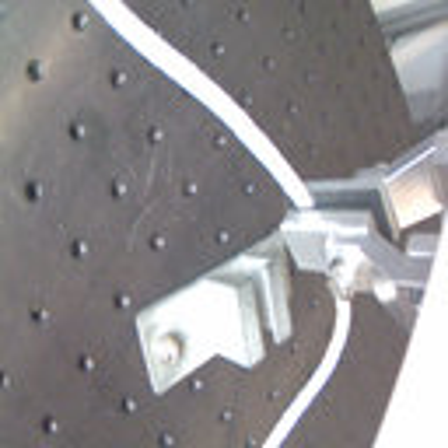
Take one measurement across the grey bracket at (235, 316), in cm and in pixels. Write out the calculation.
Real size ~ 7.1 cm
Edges: (149, 366), (289, 285)
Size in pixels = sqrt((289 - 149)**2 + (366 - 285)**2) = 162 px
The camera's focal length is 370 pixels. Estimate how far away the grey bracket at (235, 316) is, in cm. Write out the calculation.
Distance = focal length * real size / size in pixels = 370 * 7.1 / 162 = 16.2 cm
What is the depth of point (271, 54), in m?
0.209
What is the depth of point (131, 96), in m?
0.157
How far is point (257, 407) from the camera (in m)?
0.203
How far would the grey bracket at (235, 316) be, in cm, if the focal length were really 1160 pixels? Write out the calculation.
Distance = focal length * real size / size in pixels = 1160 * 7.1 / 162 = 50.8 cm
